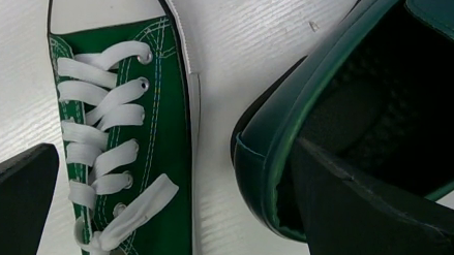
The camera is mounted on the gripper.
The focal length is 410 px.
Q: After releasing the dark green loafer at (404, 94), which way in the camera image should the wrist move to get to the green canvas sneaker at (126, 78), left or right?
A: left
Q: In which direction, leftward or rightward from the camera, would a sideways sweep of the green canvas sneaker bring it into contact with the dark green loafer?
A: rightward
